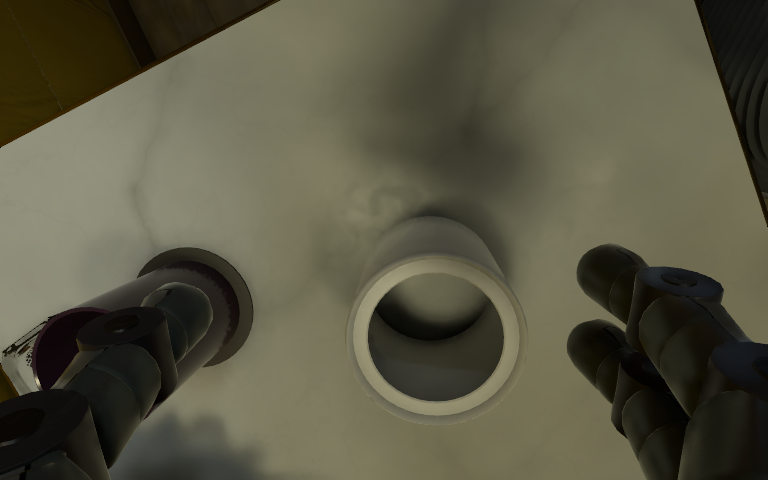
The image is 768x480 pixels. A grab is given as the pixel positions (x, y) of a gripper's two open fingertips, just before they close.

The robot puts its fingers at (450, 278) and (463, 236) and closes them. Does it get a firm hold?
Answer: Yes

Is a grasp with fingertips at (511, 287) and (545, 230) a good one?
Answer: No

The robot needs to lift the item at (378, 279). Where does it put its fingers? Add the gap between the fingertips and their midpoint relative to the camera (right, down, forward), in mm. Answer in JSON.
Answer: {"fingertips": [[479, 321], [534, 317]], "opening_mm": 39, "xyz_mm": [88, 57, 323]}

